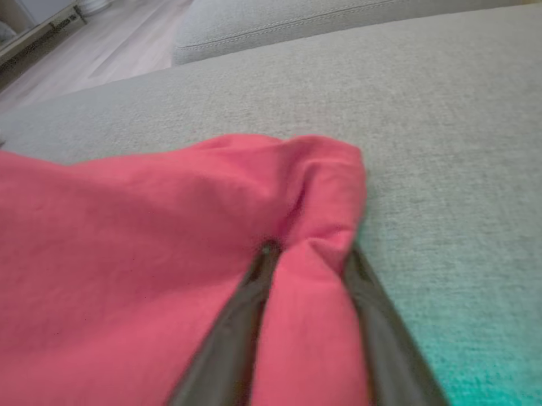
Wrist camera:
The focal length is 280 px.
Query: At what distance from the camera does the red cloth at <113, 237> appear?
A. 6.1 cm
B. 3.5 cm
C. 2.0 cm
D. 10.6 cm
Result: D. 10.6 cm
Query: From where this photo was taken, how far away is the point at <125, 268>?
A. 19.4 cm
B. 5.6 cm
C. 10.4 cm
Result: C. 10.4 cm
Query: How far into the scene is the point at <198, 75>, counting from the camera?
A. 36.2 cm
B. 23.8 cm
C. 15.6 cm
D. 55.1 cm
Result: B. 23.8 cm
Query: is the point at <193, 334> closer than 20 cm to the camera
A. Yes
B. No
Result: A. Yes
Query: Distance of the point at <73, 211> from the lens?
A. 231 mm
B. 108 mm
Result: B. 108 mm
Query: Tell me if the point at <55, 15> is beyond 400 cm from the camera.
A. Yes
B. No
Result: B. No
